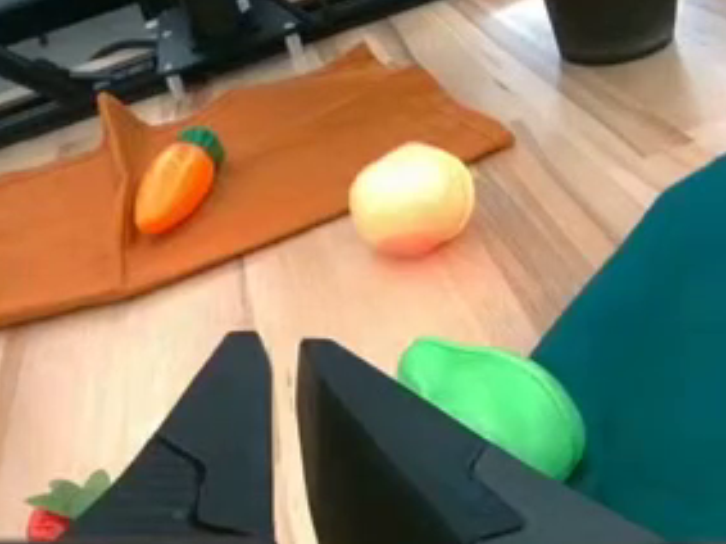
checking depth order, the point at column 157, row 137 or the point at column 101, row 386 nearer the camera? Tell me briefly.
Looks like the point at column 101, row 386.
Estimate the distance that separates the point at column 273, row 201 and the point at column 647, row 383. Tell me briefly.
I get 245 millimetres.
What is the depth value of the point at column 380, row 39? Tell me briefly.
Approximately 680 millimetres.
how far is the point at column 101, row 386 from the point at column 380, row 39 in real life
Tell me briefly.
Straight line: 405 millimetres.
